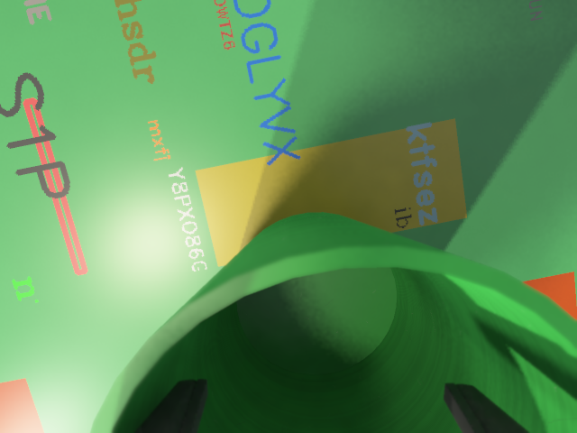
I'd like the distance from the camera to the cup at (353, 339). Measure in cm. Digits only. 16.8
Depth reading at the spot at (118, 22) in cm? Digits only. 14.8
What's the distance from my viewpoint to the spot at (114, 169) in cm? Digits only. 15.7
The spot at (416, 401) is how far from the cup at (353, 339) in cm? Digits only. 3.5
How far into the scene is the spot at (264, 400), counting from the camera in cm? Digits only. 14.9
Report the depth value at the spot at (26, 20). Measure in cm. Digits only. 14.7
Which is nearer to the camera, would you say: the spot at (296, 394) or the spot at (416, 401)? spot at (416, 401)
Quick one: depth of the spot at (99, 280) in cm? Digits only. 16.5
